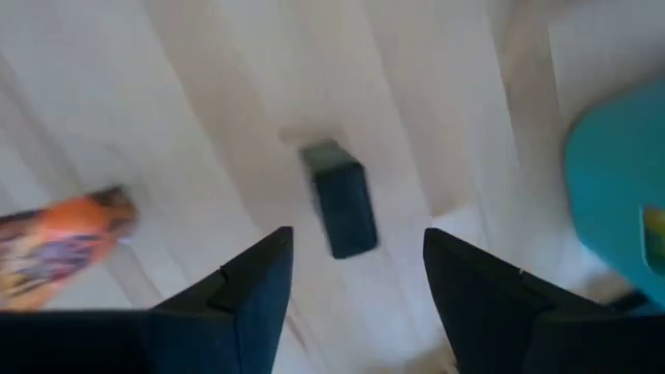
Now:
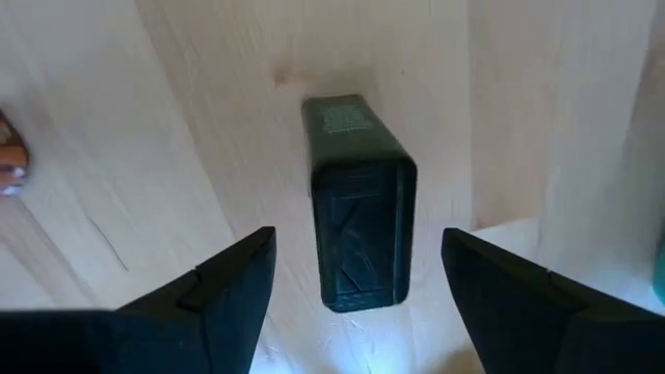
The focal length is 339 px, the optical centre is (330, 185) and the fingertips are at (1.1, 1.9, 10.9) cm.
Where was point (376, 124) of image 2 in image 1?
[343, 151]
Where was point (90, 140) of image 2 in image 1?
[175, 202]
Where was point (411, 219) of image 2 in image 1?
[369, 197]
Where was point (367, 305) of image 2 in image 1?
[356, 251]
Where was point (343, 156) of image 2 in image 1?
[326, 168]
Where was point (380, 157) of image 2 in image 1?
[344, 165]
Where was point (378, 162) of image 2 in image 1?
[344, 168]
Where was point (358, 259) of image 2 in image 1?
[345, 227]
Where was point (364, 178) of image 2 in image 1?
[338, 177]
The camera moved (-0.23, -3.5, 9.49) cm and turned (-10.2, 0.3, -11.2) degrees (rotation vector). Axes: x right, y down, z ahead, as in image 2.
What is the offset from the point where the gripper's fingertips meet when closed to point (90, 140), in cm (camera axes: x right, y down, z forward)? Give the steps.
Same point in image 1: (175, 202)
Lens distortion: small
Corrected for the turn = (175, 202) rotated by (10.2, -0.3, 11.2) degrees = (176, 110)
Disparity in x = 176 - 90 = 86 px
Pixels from centre = 176 - 330 = -154 px
Depth = (focal length × move right - pixels from centre × move ahead) / disparity = (339 × (-0.23) - (-154) × 9.49) / 86 = (-77.97 - (-1461.46)) / 86 = 1383.49 / 86 = 16.1 cm
Right of the camera ≈ -11.6 cm
Down from the camera ≈ -2.1 cm
From the fingertips = (right, down, depth) - fingertips = (-11.6, -2.1, 16.1) - (1.1, 1.9, 10.9) = (-12.7, -4.0, 5.2) cm
Would closing now pinch that exact spot? no
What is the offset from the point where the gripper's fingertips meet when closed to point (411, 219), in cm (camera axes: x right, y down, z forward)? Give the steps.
Same point in image 1: (369, 197)
Lens distortion: small
Corrected for the turn = (369, 197) rotated by (10.2, -0.3, 11.2) degrees = (370, 144)
Disparity in y = 144 - 219 = -75 px
Pixels from centre = 144 - 185 = -41 px
Depth = (focal length × move down - pixels from centre × move ahead) / disparity = (339 × (-3.5) - (-41) × 9.49) / (-75) = (-1186.5 - (-389.09)) / (-75) = -797.41 / (-75) = 10.6 cm
Right of the camera = (x - centre x) × depth / focal length = (411 - 330) × 10.6 / 339 = 2.5 cm
Down from the camera = (y - centre y) × depth / focal length = (219 - 185) × 10.6 / 339 = 1.1 cm
From the fingertips = (right, down, depth) - fingertips = (2.5, 1.1, 10.6) - (1.1, 1.9, 10.9) = (1.4, -0.8, -0.3) cm
Would closing now pinch that exact spot? yes
